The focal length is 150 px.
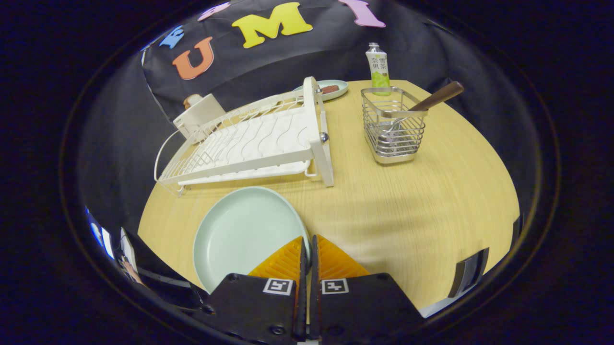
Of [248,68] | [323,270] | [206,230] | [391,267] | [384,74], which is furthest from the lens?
[248,68]

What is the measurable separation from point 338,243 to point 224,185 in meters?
0.253

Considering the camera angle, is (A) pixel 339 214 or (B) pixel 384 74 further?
(B) pixel 384 74

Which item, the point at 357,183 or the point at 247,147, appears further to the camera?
the point at 247,147

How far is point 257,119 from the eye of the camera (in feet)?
1.445

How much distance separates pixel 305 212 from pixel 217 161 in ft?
1.001

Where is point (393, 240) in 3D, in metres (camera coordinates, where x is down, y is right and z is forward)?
(0.086, 0.095, 0.146)

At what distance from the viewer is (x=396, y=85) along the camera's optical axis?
1.398 feet

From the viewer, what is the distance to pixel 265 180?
0.854ft

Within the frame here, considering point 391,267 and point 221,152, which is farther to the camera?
point 221,152

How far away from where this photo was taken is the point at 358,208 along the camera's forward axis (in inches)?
7.38

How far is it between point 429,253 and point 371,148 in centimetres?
19.8

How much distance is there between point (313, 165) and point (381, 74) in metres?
0.361

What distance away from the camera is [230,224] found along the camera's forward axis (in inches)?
7.80

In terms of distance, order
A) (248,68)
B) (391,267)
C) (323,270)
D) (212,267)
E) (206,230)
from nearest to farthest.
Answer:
(323,270) < (391,267) < (212,267) < (206,230) < (248,68)

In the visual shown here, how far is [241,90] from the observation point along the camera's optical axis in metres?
0.645

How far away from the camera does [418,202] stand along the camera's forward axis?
0.166 m

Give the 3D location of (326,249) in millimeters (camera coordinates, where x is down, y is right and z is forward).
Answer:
(68, 12, 112)

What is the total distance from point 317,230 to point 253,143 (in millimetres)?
292

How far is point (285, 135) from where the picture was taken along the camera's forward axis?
0.335 m

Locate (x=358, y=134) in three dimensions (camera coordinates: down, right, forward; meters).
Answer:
(-0.095, 0.092, 0.286)

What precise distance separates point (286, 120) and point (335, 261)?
382 mm

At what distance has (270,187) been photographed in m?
0.249
